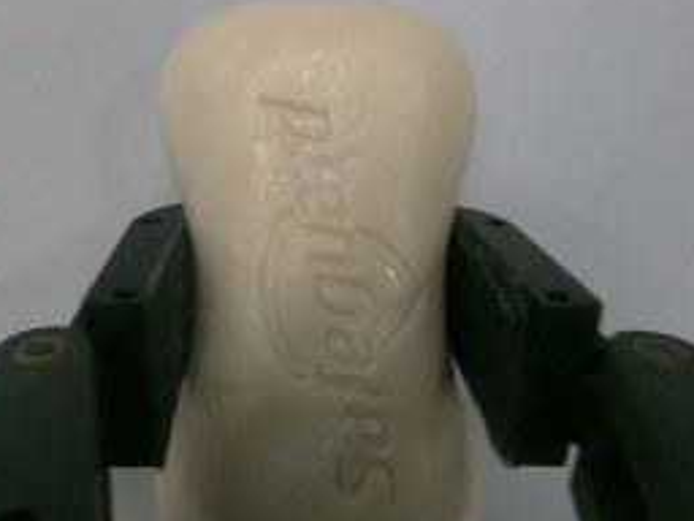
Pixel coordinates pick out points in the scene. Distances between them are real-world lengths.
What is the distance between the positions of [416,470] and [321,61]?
5.7 cm

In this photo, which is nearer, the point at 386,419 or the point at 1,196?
the point at 386,419

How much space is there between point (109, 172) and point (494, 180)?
0.08 metres

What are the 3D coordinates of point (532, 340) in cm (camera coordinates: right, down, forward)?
(2.2, 1.0, 7.5)

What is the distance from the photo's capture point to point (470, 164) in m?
0.12

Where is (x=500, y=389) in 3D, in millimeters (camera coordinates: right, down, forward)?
(20, 17, 79)

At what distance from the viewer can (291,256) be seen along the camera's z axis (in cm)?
7.9

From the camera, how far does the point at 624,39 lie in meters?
0.13

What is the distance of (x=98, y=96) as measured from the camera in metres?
0.11

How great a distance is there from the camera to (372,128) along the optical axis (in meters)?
0.08

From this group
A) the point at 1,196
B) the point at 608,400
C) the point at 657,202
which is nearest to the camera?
the point at 608,400

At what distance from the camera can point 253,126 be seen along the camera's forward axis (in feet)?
0.26

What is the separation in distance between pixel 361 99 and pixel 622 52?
0.07 meters

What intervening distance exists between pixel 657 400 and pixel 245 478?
51mm

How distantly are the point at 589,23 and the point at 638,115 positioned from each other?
0.02m

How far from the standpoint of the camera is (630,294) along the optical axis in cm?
12.6

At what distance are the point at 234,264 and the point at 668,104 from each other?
10.0 cm

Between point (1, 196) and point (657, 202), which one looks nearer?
point (1, 196)

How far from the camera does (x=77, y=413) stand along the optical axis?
0.06 metres

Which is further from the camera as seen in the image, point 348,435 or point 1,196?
point 1,196

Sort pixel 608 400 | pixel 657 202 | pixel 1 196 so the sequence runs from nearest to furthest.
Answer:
1. pixel 608 400
2. pixel 1 196
3. pixel 657 202

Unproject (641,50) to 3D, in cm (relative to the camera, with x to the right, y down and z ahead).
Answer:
(6.0, -4.3, 12.8)

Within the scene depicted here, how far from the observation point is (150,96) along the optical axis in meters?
0.11
